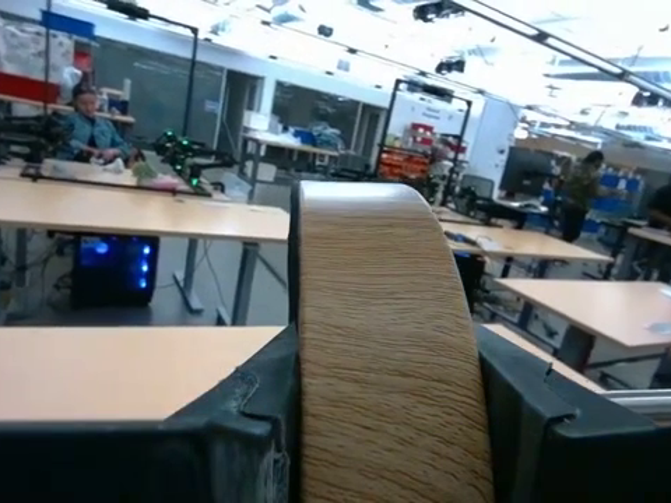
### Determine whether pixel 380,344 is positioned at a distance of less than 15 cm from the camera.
Yes.

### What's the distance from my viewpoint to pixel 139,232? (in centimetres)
About 205.1 cm.

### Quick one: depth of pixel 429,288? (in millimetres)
About 88 mm.

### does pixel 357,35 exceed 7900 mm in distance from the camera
No.

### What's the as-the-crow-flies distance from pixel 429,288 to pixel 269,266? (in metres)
About 3.862 m.

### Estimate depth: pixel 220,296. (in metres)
About 3.293 m.

